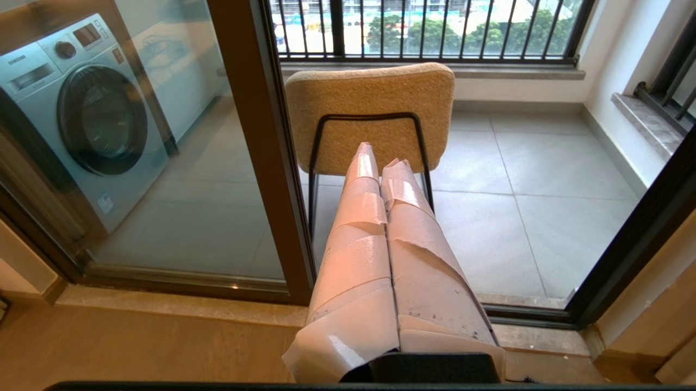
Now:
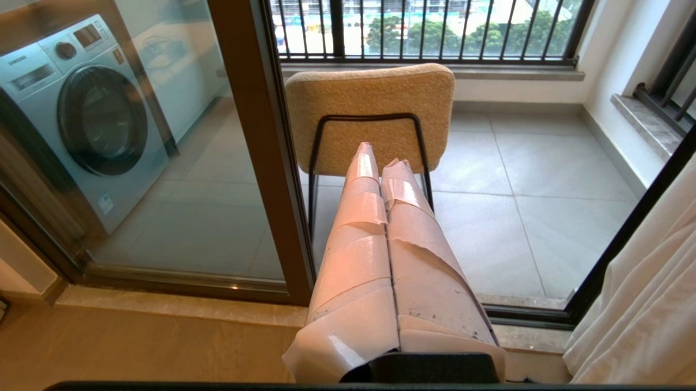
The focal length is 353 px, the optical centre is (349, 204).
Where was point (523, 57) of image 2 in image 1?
[523, 56]
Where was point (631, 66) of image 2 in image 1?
[632, 65]
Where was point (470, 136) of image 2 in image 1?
[470, 135]
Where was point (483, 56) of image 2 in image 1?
[483, 55]
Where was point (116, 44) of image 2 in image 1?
[115, 44]
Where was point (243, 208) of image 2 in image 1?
[243, 208]
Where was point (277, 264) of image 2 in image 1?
[277, 263]
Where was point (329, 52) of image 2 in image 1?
[329, 51]
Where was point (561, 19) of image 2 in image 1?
[561, 18]
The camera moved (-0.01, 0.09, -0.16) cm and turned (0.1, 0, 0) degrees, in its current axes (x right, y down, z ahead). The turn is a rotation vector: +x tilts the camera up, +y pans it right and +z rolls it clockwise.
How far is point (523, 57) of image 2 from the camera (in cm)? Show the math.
Match in image 1: (523, 56)
Lens distortion: small
Corrected for the turn = (523, 56) rotated by (-0.1, 0, 0) degrees = (523, 57)
Parallax in x = 523 - 523 = 0 px, too small to triangulate
Depth ≈ 225.8 cm
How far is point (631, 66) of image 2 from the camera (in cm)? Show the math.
Match in image 1: (632, 65)
Lens distortion: small
Corrected for the turn = (632, 65) rotated by (-0.1, 0, 0) degrees = (632, 66)
Parallax in x = 632 - 631 = 1 px, too small to triangulate
Depth ≈ 177.0 cm
